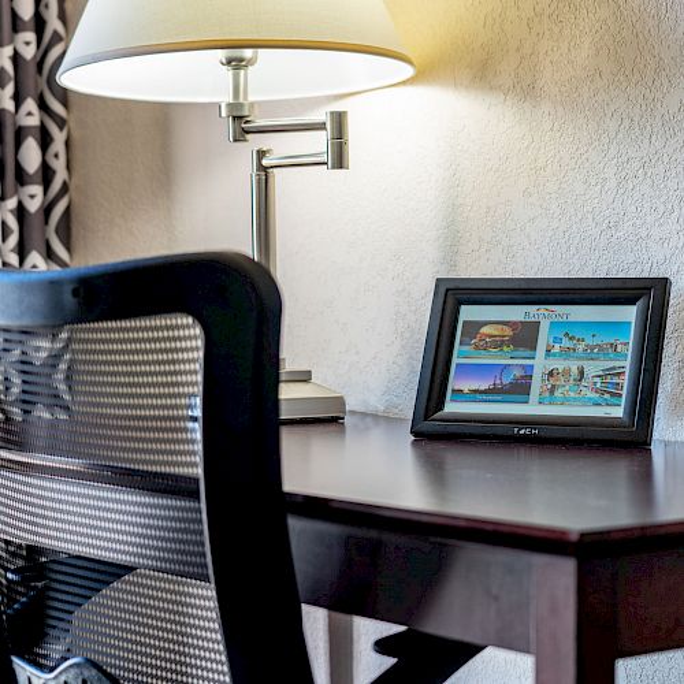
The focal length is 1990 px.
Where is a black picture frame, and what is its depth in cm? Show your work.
Location: (542, 297)
Endpoints: (422, 374), (662, 346)
Apparent size = √((662 − 422)² + (374 − 346)²) = 242 px
True size ≈ 22.3 cm
Depth = focal length × true size / apparent size = 1990 × 22.3 / 242 = 183.4 cm
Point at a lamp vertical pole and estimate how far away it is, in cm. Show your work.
Location: (263, 211)
Endpoints: (260, 148), (274, 277)
Apparent size = √((274 − 260)² + (277 − 148)²) = 130 px
True size ≈ 13.7 cm
Depth = focal length × true size / apparent size = 1990 × 13.7 / 130 = 209.7 cm
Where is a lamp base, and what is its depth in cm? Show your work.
Location: (308, 400)
Endpoints: (279, 387), (344, 415)
Apparent size = √((344 − 279)² + (415 − 387)²) = 71 px
True size ≈ 7.1 cm
Depth = focal length × true size / apparent size = 1990 × 7.1 / 71 = 199.0 cm
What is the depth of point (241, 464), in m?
1.449
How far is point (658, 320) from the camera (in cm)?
178.7
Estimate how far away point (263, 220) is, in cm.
211.0
